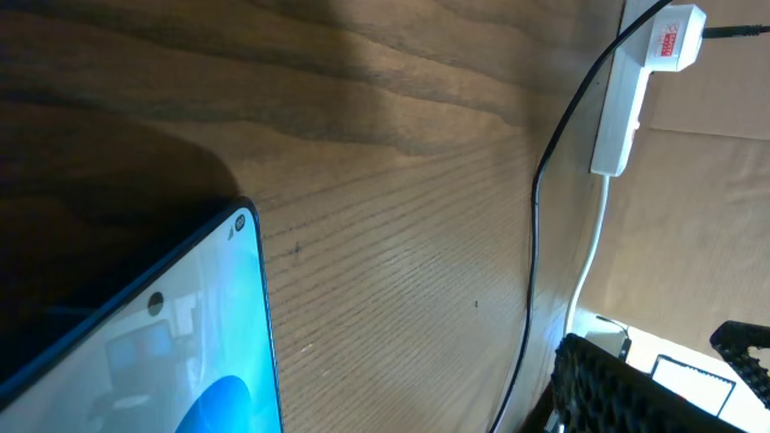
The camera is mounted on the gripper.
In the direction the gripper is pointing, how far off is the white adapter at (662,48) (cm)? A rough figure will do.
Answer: 28 centimetres
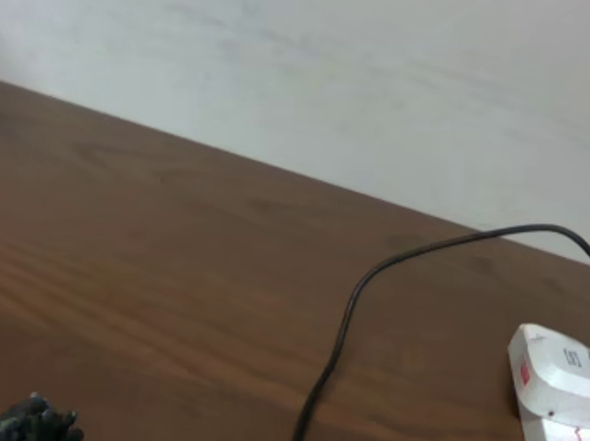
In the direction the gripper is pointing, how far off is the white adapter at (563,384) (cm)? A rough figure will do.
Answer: 18 centimetres
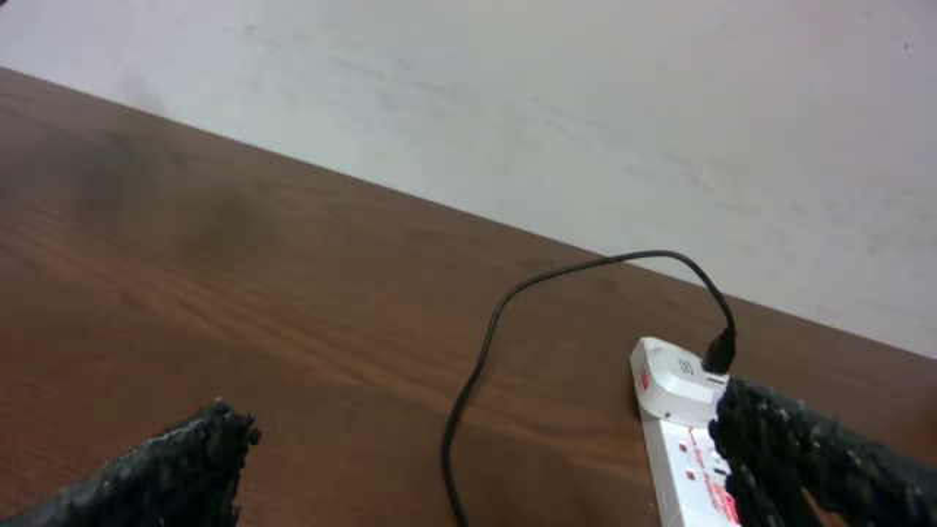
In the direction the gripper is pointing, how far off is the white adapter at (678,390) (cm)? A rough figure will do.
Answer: 18 centimetres
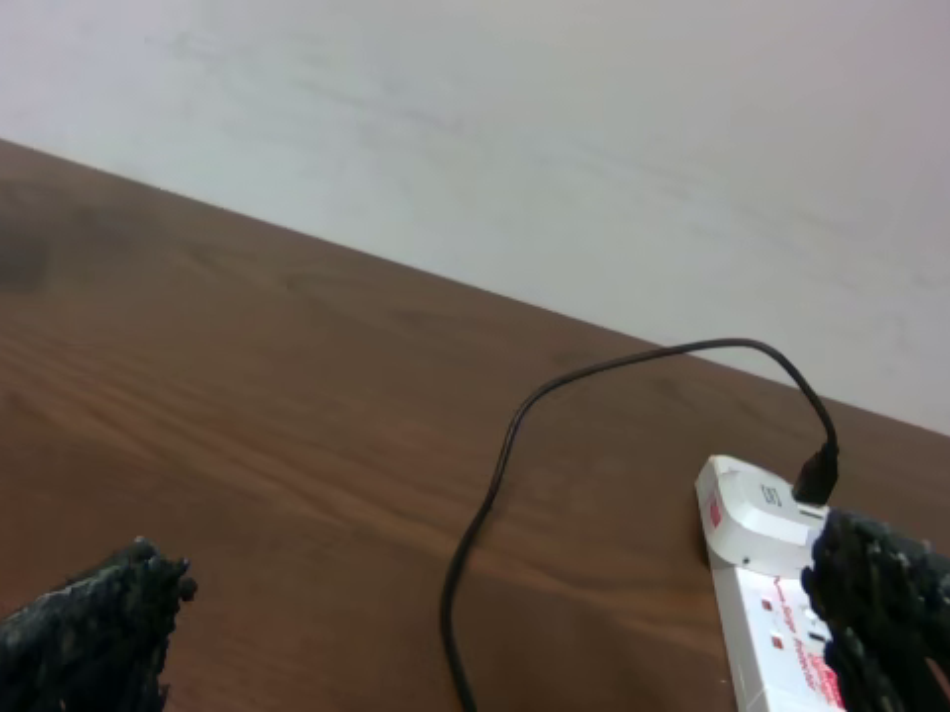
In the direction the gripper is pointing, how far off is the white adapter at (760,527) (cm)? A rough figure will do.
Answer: 18 centimetres
